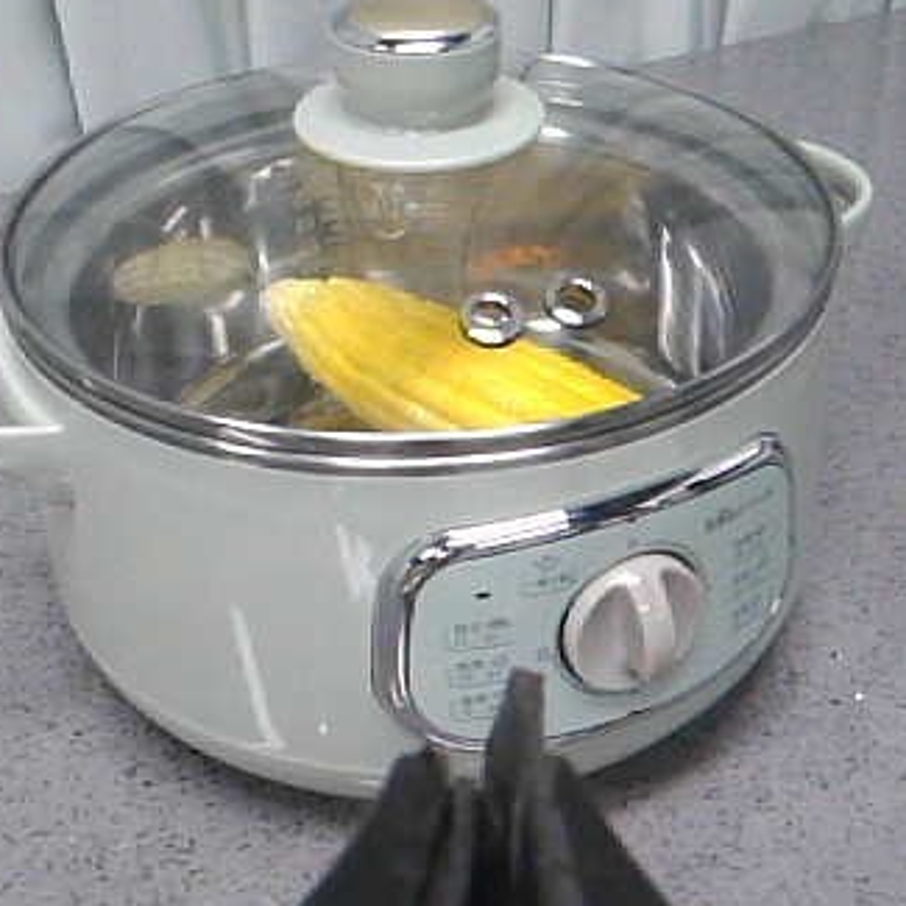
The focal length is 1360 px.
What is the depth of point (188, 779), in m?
0.411
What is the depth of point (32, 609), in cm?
47.2
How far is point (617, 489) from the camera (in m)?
0.324
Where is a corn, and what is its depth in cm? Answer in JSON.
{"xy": [391, 352], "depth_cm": 42.9}
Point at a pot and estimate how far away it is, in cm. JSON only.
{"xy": [310, 589], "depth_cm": 32.9}
